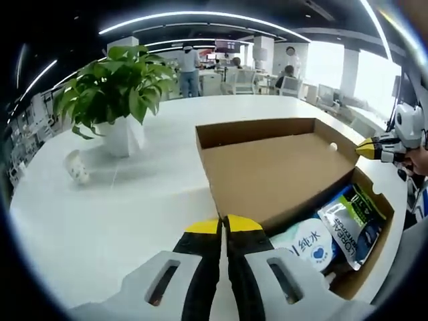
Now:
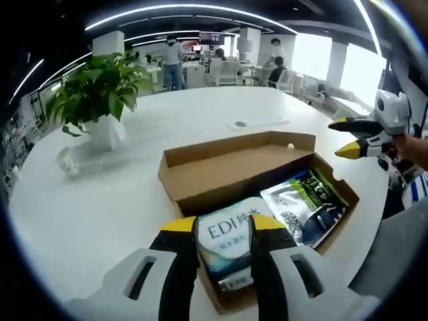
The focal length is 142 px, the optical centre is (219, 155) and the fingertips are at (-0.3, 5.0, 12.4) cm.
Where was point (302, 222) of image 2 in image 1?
[355, 240]
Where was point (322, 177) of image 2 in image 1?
[363, 192]
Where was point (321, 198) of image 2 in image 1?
[365, 213]
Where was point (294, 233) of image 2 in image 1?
[349, 252]
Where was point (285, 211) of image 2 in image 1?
[340, 231]
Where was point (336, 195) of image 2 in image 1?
[375, 209]
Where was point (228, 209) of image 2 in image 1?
[286, 235]
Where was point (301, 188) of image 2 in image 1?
[350, 205]
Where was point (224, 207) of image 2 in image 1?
[280, 232]
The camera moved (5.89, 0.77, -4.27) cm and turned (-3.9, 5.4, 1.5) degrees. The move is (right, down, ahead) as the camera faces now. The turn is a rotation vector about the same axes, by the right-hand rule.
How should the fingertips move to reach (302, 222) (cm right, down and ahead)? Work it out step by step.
In image 1: (355, 240)
Lens distortion: too large to triangulate
Estimated depth ≈ 16.3 cm
Right of the camera ≈ 12.0 cm
Down from the camera ≈ 9.7 cm
From the fingertips = (right, down, depth) − fingertips = (12.0, 9.7, 16.3) − (-0.3, 5.0, 12.4) = (12.3, 4.7, 3.9) cm
If I closed now, would that point be between the fingertips? no
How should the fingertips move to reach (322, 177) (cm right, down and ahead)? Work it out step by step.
In image 1: (363, 192)
Lens distortion: too large to triangulate
Estimated depth ≈ 23.6 cm
Right of the camera ≈ 21.1 cm
Down from the camera ≈ 4.6 cm
From the fingertips = (right, down, depth) − fingertips = (21.1, 4.6, 23.6) − (-0.3, 5.0, 12.4) = (21.4, -0.4, 11.2) cm
If I closed now, would that point be between the fingertips? no
